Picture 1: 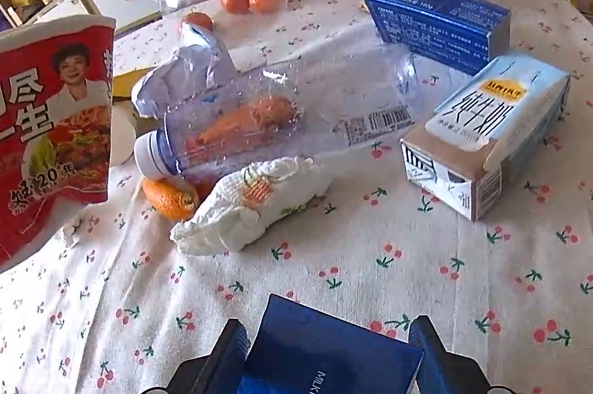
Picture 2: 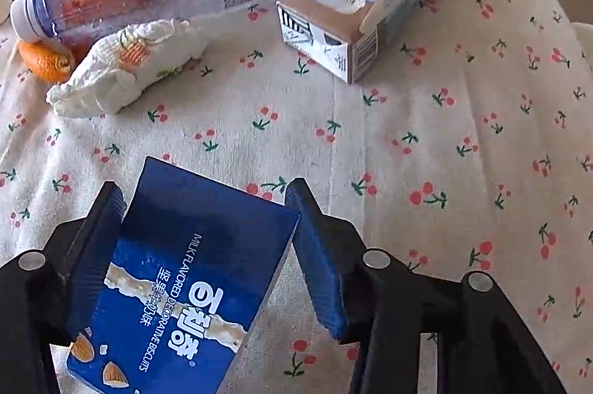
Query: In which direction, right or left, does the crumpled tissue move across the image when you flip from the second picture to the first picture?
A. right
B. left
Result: A.
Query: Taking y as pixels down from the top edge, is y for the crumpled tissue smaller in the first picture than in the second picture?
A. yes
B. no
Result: B.
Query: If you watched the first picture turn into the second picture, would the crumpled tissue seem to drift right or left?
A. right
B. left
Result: B.
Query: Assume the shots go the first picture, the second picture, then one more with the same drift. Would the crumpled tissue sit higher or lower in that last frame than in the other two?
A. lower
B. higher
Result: B.
